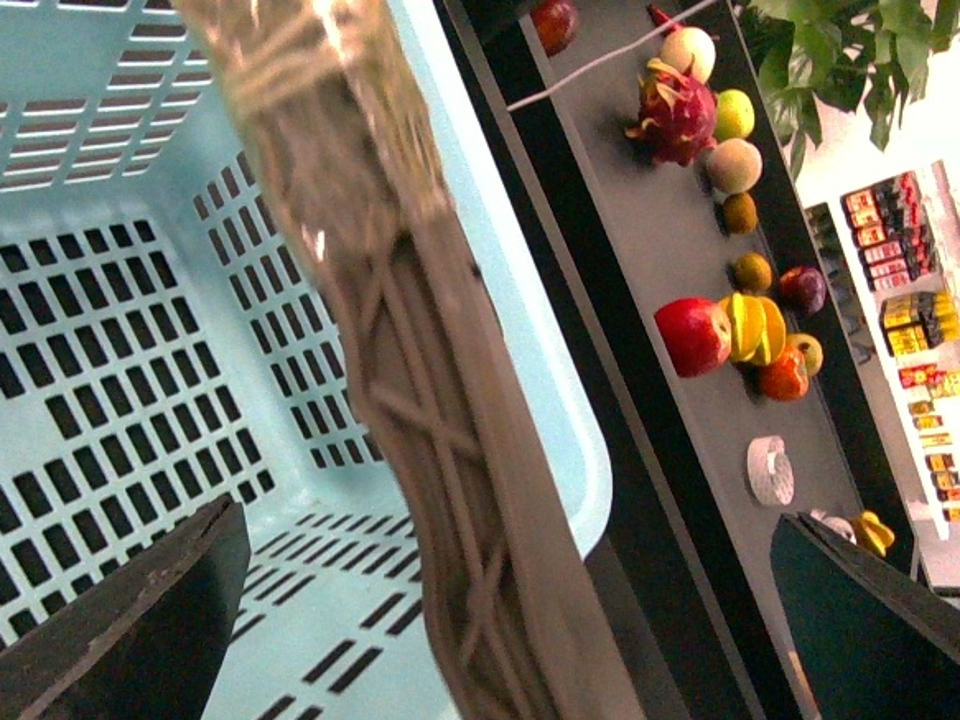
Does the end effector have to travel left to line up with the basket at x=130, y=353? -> yes
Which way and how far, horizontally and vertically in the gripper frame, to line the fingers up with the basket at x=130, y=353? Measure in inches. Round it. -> Move 7 in to the left and 3 in down.
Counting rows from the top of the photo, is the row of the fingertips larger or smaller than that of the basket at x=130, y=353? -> The row number is larger for the fingertips.
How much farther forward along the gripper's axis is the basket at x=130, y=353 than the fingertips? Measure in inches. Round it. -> Still 9 in.
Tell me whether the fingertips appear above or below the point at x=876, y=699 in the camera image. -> In the camera image, the fingertips are above the point at x=876, y=699.
